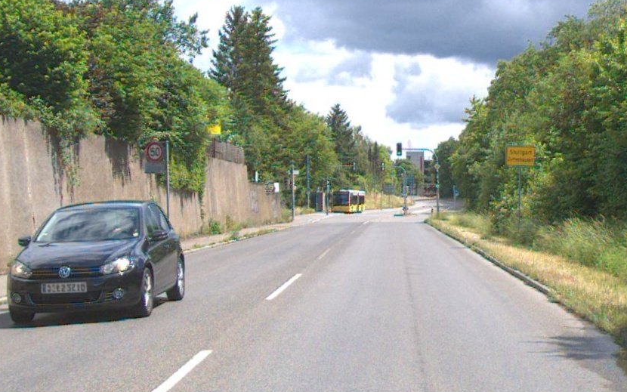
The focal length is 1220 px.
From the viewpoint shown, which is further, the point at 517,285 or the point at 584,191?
the point at 584,191

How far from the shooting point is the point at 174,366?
11051 millimetres

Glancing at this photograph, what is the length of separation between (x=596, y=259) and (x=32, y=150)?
1340cm

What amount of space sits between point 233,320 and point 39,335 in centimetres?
224

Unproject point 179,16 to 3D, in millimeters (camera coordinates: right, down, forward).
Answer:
(-5054, -6485, 46908)

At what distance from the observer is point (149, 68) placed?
39422 mm

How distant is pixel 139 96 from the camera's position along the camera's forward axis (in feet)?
123

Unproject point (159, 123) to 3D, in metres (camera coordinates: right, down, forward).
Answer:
(-5.27, -2.36, 42.49)

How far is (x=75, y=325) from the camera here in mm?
15359

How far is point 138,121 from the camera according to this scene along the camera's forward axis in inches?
1506

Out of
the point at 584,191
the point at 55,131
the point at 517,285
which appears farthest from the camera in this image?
the point at 584,191

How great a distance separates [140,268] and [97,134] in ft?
67.2

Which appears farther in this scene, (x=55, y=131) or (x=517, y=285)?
(x=55, y=131)

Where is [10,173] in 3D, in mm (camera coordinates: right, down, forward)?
(-6654, -481, 27716)

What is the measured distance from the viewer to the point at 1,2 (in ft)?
103

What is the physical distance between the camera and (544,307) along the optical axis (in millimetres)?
16794

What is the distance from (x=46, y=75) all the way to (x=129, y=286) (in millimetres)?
16086

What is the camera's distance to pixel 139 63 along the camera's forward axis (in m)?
38.8

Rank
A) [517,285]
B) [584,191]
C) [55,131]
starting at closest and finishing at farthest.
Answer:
[517,285] → [55,131] → [584,191]

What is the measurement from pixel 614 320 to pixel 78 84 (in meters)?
21.2

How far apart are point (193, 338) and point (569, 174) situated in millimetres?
28288

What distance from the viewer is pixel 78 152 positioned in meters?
33.8

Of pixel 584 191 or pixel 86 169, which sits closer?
pixel 86 169
